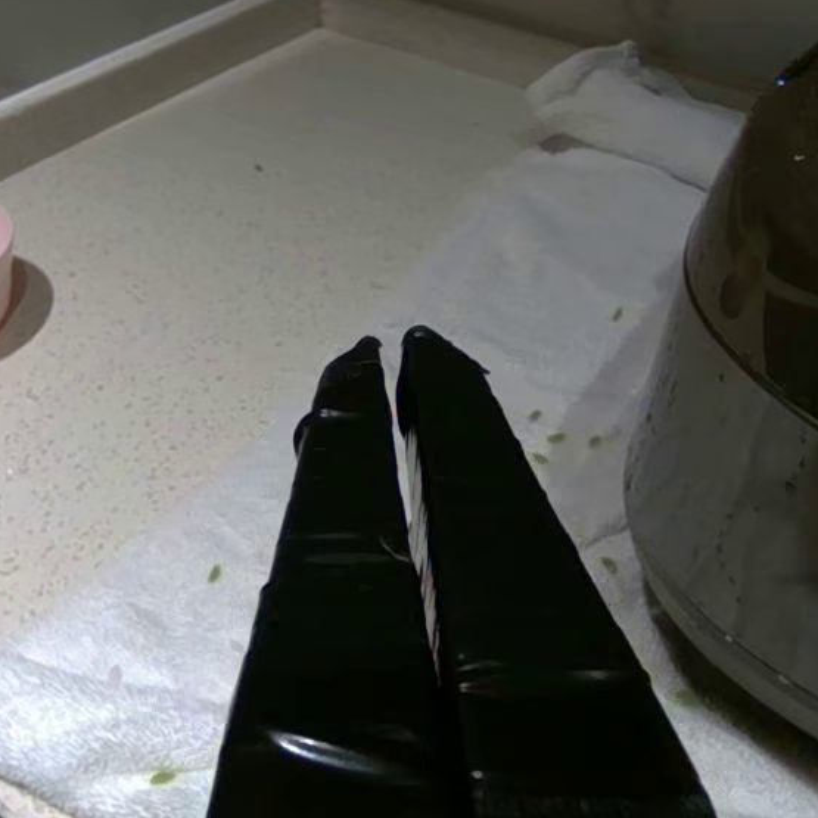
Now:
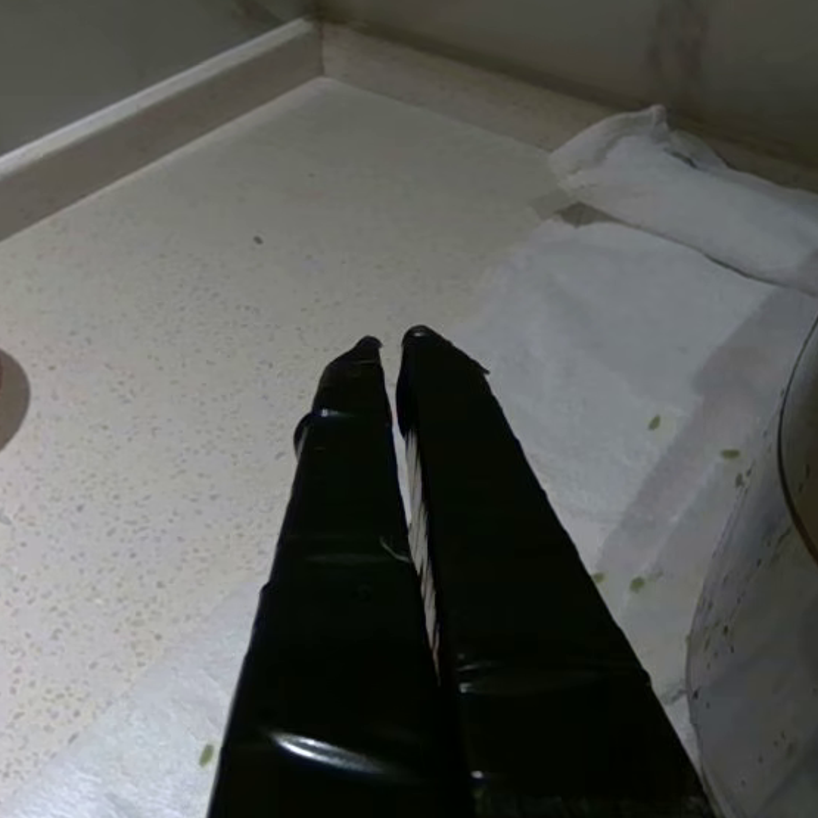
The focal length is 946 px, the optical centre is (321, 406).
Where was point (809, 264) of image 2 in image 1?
hidden
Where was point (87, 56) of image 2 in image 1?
[101, 0]
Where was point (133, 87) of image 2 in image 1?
[143, 31]
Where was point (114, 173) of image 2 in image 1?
[125, 111]
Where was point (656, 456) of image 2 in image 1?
[617, 341]
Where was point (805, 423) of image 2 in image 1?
[703, 227]
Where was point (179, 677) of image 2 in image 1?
[189, 515]
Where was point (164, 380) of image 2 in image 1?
[174, 284]
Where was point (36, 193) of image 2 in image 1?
[54, 127]
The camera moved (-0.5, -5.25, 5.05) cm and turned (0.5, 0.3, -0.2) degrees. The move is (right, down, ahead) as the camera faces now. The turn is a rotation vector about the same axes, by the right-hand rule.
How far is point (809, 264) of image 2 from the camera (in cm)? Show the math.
Same point in image 1: hidden, so can't triangulate
Depth by eye ≈ 50.7 cm
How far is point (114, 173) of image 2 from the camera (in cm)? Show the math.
Same point in image 1: (125, 111)
Lens distortion: small
Corrected for the turn = (125, 111) rotated by (-0.5, -0.3, 0.2) degrees = (121, 119)
Parallax in y = 119 - 173 = -54 px
Pixels from centre = 119 - 406 = -287 px
Depth = (focal length * move down - pixels from centre * move ahead) / parallax = (946 * (-5.25) - (-287) * 5.05) / (-54) = (-4966.5 - (-1449.35)) / (-54) = -3517.15 / (-54) = 65.1 cm
